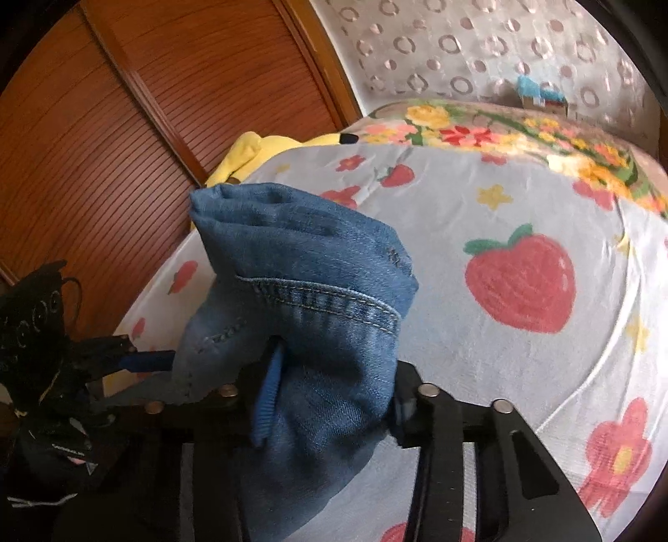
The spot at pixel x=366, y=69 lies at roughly 58.8 in from the camera.
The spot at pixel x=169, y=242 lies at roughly 28.8 in from the camera.
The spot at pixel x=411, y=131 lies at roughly 33.1 in from the camera.
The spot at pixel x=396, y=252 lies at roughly 4.1 in from the camera.
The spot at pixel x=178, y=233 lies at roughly 29.4 in from the camera.
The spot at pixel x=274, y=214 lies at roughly 4.5 in from the camera.
